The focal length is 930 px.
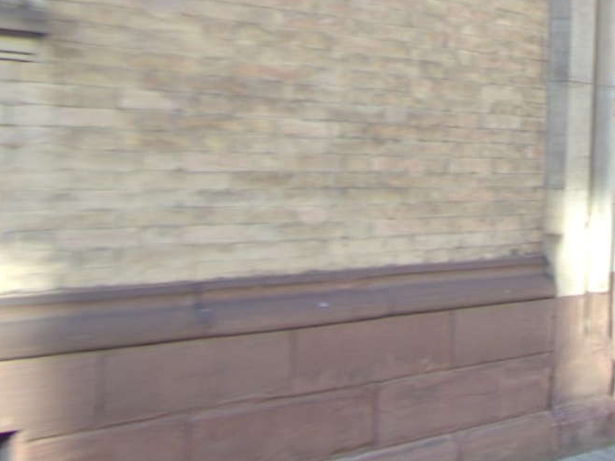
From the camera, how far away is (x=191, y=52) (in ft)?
11.0

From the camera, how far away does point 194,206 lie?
3410mm

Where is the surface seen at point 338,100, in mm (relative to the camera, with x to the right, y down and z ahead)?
(131, -495, 3696)

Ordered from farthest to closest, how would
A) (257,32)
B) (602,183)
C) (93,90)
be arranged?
1. (602,183)
2. (257,32)
3. (93,90)

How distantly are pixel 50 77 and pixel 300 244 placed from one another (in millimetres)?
1074

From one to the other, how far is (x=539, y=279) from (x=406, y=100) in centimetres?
104

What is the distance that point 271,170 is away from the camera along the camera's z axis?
3557mm

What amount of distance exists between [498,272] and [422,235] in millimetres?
432

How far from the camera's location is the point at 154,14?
3.28 m

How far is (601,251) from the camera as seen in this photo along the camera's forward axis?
14.7ft

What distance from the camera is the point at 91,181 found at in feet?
10.6

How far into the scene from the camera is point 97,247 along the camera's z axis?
3.26 meters

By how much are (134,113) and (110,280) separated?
21.5 inches

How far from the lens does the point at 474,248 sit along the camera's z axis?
162 inches

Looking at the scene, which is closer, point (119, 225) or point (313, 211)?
point (119, 225)

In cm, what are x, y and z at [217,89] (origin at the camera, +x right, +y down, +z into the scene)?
(-31, -49, 342)

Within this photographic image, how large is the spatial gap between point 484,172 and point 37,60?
1946 mm

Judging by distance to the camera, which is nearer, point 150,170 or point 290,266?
point 150,170

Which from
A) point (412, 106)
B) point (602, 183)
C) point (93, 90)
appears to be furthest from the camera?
point (602, 183)

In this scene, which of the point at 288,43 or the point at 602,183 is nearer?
the point at 288,43

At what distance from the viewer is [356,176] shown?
3.76m

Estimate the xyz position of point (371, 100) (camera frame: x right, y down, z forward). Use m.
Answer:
(0.26, -0.51, 3.76)

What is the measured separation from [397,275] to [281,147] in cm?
73
